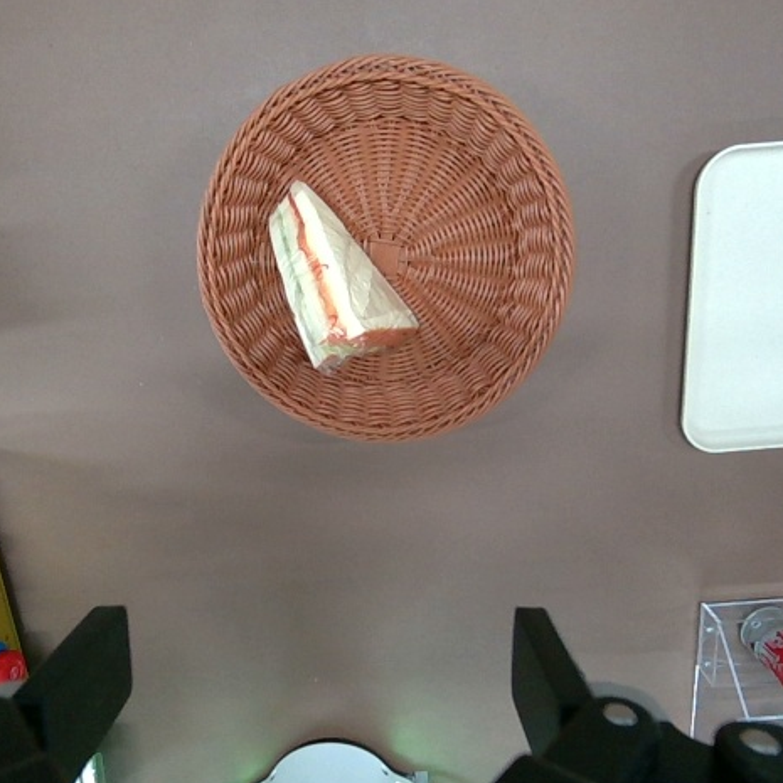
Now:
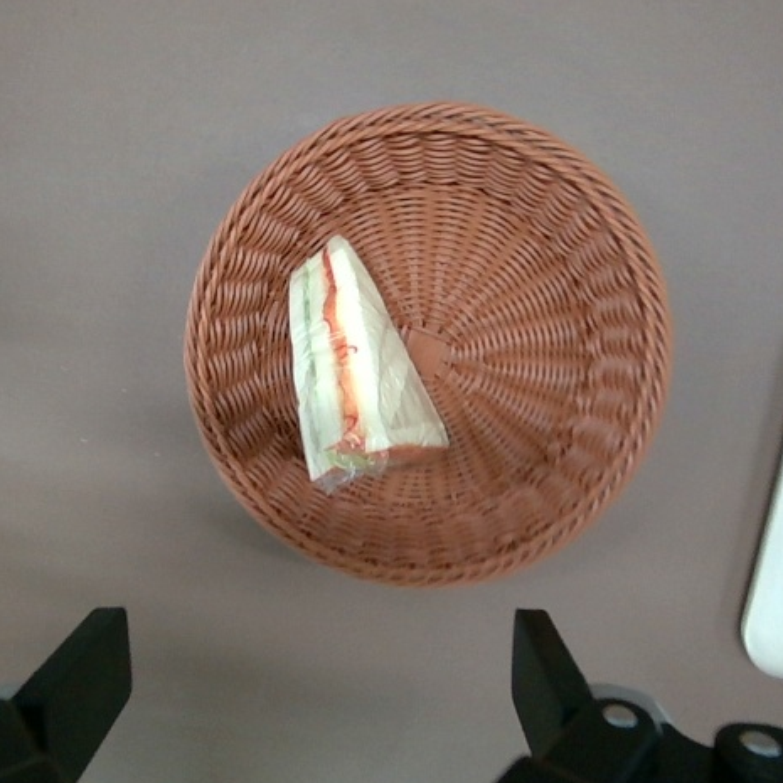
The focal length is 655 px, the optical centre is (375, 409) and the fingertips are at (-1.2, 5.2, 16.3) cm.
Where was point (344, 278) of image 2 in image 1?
[307, 213]
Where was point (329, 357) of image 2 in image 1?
[309, 276]
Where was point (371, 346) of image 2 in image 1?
[337, 261]
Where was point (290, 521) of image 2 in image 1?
[310, 408]
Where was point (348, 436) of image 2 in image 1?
[333, 330]
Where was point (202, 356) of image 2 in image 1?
[216, 297]
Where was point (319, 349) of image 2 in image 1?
[300, 272]
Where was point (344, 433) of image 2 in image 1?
[330, 329]
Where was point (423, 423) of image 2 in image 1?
[391, 311]
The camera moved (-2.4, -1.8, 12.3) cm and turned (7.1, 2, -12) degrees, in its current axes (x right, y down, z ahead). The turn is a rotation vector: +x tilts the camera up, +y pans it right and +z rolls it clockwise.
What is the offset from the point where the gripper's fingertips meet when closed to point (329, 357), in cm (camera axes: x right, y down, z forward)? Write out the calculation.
Match in image 1: (309, 276)
Lens distortion: small, but the point shifts too little to triangulate reliably
Estimated depth ~ 36.4 cm
Right of the camera = (x - centre x) * depth / focal length = (329 - 375) * 36.4 / 655 = -2.6 cm
Down from the camera = (y - centre y) * depth / focal length = (357 - 409) * 36.4 / 655 = -2.9 cm
Offset = (right, down, depth) - fingertips = (-2.6, -2.9, 36.4) - (-1.2, 5.2, 16.3) = (-1.4, -8.1, 20.1) cm
Between the fingers? no
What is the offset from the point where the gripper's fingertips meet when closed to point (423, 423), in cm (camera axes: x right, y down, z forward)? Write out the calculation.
Match in image 1: (391, 311)
Lens distortion: small
Without the rotation = (391, 311) rotated by (-7.1, -2, 12) degrees = (380, 395)
Parallax in x = 380 - 423 = -43 px
Pixels from centre = 380 - 375 = 5 px
Depth = (focal length * move right - pixels from centre * move ahead) / parallax = (655 * (-2.4) - 5 * 12.3) / (-43) = (-1572 - 61.5) / (-43) = -1633.5 / (-43) = 38.0 cm
Right of the camera = (x - centre x) * depth / focal length = (423 - 375) * 38.0 / 655 = 2.8 cm
Down from the camera = (y - centre y) * depth / focal length = (423 - 409) * 38.0 / 655 = 0.8 cm
Offset = (right, down, depth) - fingertips = (2.8, 0.8, 38.0) - (-1.2, 5.2, 16.3) = (4.0, -4.4, 21.7) cm
Between the fingers? no
